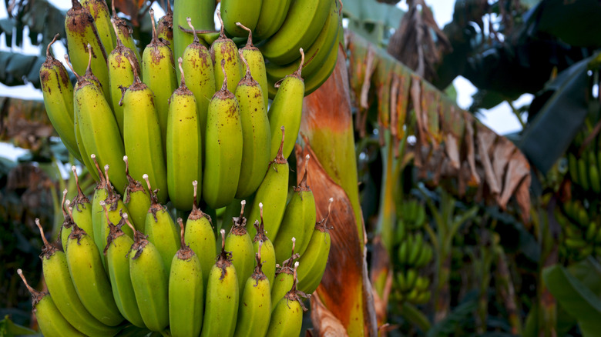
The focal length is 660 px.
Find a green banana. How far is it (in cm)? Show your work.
Pixel: (183, 145)
Edge pixels: (182, 59), (183, 210)
Span in the image = √((183 − 182)² + (210 − 59)²) = 151 px
Actual span ≈ 16.5 cm
Depth = focal length × actual span ÷ span in the image = 660 × 16.5 ÷ 151 = 72.1 cm
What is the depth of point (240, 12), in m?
0.770
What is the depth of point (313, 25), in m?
0.795
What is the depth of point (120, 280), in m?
0.705
